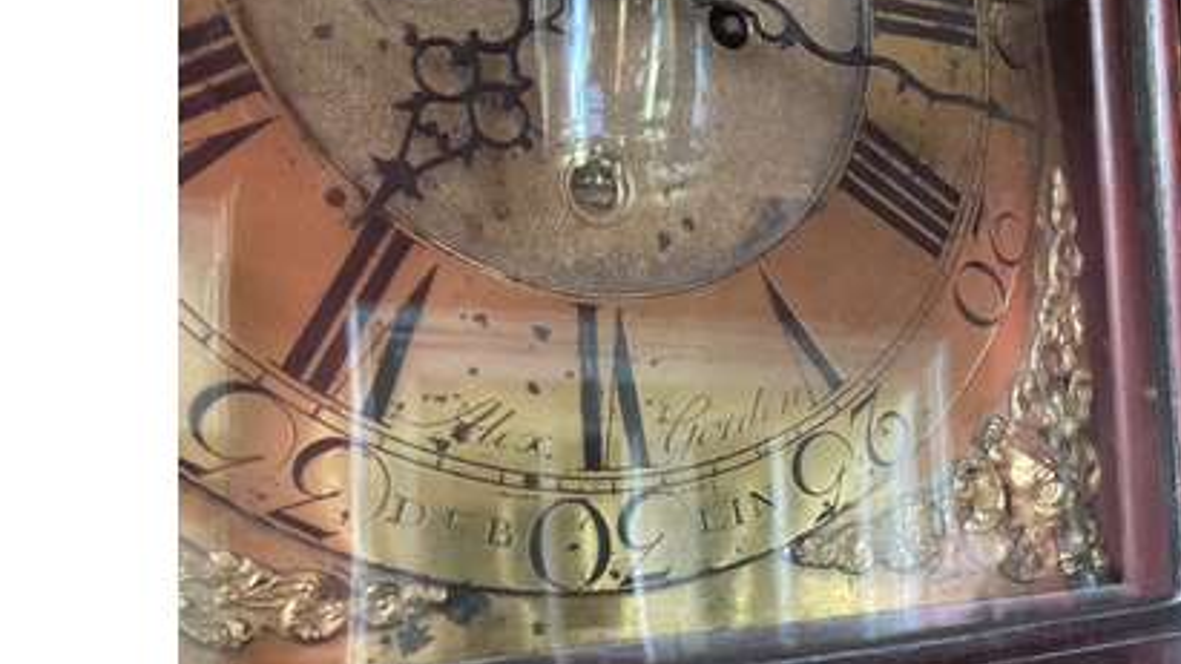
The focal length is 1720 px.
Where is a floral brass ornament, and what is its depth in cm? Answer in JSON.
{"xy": [1007, 467], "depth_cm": 46.8}
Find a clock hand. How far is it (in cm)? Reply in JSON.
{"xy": [783, 24], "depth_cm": 44.3}
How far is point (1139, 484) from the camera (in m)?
0.48
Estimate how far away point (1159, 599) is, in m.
0.48
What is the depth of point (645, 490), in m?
0.40
